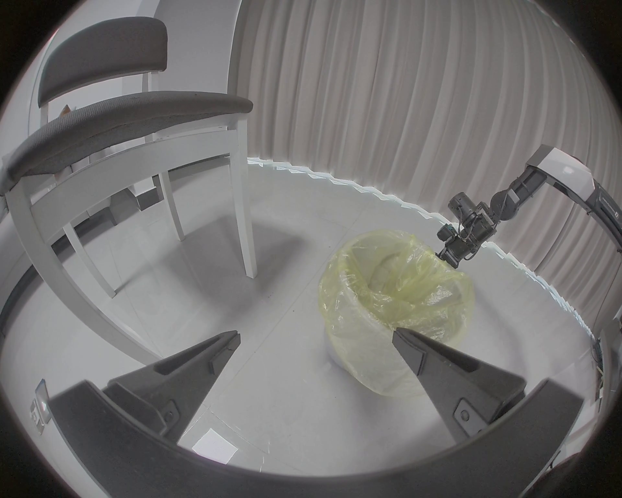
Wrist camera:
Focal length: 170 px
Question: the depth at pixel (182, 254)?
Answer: Roughly 20.2 inches.

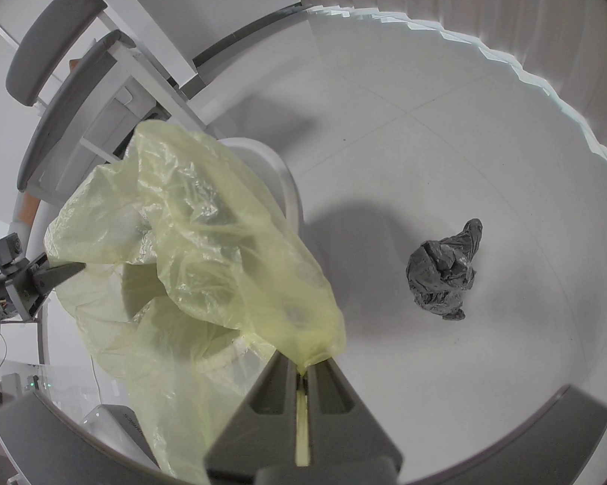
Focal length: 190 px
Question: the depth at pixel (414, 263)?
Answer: Roughly 8.2 inches.

